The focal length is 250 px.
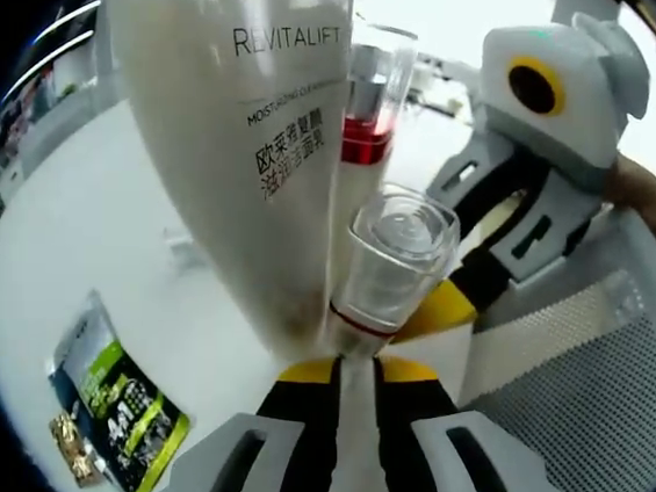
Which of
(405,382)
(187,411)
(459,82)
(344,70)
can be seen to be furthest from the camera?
(459,82)

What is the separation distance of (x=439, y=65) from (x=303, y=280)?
1.507 meters

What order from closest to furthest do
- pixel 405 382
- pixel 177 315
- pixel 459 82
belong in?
pixel 405 382, pixel 177 315, pixel 459 82

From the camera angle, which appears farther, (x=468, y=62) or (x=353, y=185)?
(x=468, y=62)

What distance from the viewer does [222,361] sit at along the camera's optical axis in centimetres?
13.9

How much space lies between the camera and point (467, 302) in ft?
0.301

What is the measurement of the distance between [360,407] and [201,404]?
102mm

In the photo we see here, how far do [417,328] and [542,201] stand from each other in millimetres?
87

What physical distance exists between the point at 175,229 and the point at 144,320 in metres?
0.093

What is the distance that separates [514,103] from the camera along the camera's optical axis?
71mm

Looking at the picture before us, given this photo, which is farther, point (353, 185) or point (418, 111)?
point (418, 111)

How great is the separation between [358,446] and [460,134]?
22.02 inches

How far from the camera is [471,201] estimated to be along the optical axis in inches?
4.42

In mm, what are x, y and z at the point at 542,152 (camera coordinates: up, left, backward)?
(46, -101, -78)

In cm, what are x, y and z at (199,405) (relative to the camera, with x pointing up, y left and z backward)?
(-10.0, 8.5, -11.7)

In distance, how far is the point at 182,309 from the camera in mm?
158

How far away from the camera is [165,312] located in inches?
6.05

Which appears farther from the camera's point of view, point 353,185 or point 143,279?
point 143,279

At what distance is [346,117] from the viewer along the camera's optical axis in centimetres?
7.3

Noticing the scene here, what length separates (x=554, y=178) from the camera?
0.255 feet

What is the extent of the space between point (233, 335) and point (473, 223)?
0.166 meters

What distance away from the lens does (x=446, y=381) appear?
0.461ft

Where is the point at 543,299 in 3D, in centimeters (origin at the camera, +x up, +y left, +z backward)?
(-4.2, -16.7, -13.4)
